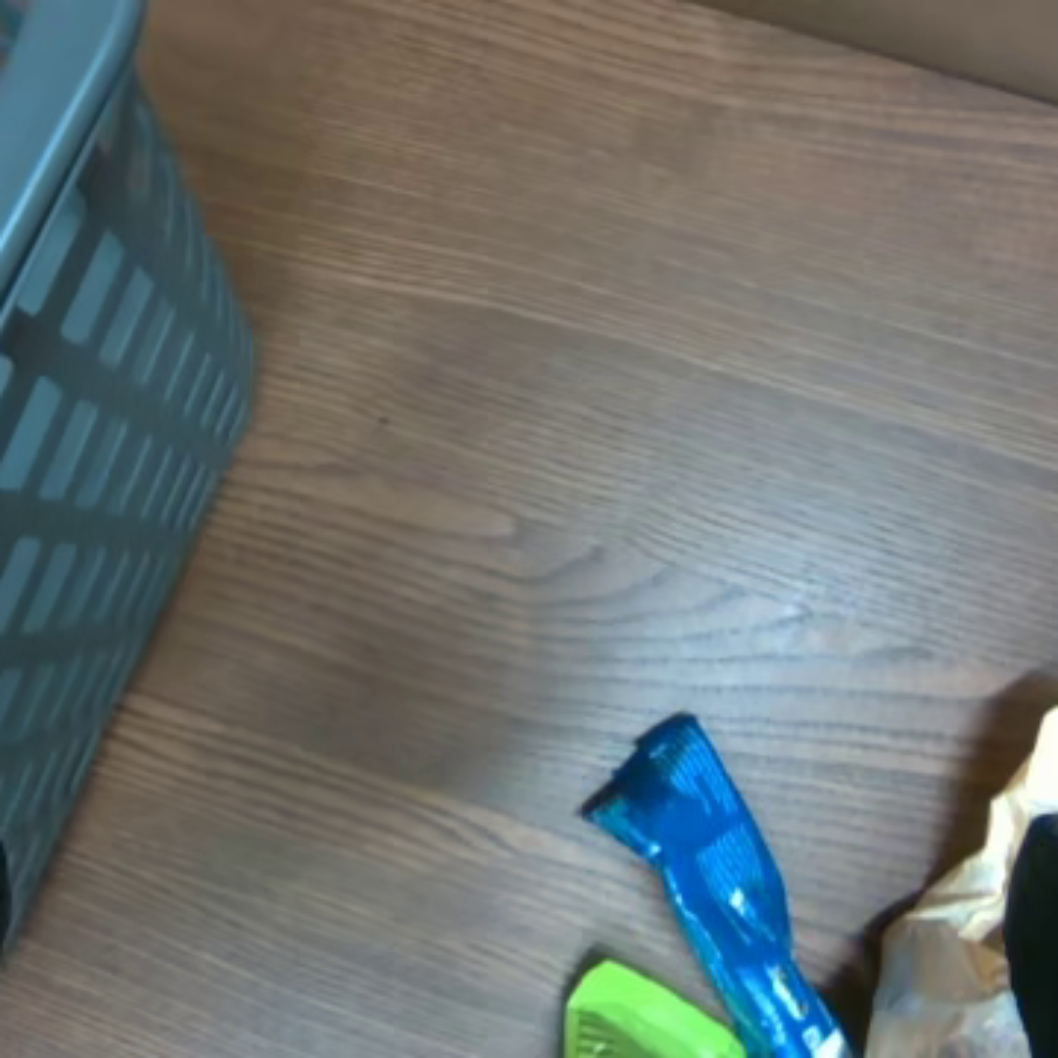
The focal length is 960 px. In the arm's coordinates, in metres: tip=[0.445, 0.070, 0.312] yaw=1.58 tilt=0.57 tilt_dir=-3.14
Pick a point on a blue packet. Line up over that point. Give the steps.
Blue packet: pixel (668, 806)
Where the gripper would land: (485, 698)
Gap right in the picture ≈ 0.074 m
Gap up in the picture ≈ -0.040 m
Picture right, in the arm's axes = (cos(yaw), sin(yaw)) = (cos(1.58), sin(1.58)) = (-0.009, 1.000)
Picture up, in the arm's axes = (-sin(yaw), cos(yaw)) = (-1.000, -0.009)
Move = gap right * picture right + gap up * picture up = 0.074 * (-0.009, 1.000) + (-0.040) * (-1.000, -0.009) = (0.039, 0.074) m
Goal = tip + move = (0.445, 0.070) + (0.039, 0.074) = (0.484, 0.144) m
Distance to move = sqrt(0.039^2 + 0.074^2) = 0.084 m
Already lined up (within 0.02 m)? 0.084 >= 0.02, so no
